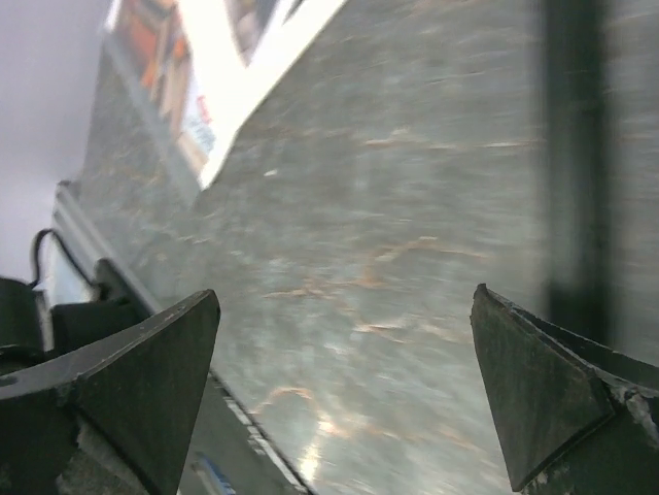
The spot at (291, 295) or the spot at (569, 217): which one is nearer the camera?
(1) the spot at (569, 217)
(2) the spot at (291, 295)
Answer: (1)
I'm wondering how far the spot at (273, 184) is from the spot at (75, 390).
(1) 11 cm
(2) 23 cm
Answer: (2)
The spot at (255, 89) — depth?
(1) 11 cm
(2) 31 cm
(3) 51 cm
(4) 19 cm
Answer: (2)
